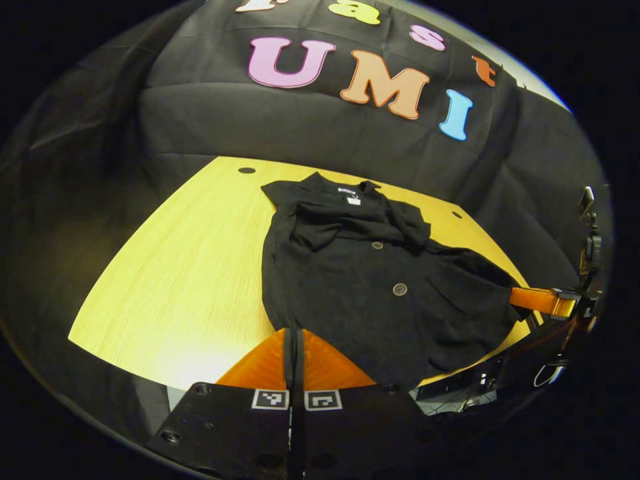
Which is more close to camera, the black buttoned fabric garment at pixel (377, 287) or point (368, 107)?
The black buttoned fabric garment at pixel (377, 287) is nearer.

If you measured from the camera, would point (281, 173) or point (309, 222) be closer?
That would be point (309, 222).

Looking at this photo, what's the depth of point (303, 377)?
8.2cm or so.

